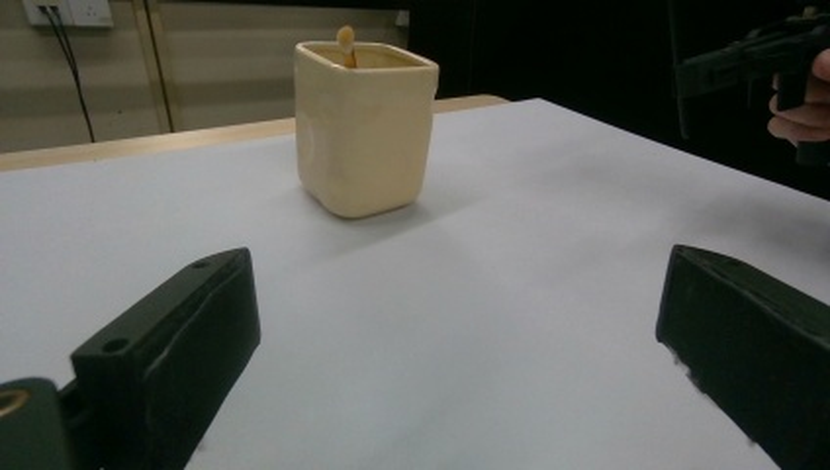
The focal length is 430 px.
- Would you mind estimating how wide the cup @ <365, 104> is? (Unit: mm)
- ~99 mm
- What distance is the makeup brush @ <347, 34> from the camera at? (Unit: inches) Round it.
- ~9 in
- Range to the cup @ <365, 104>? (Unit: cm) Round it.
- ~26 cm
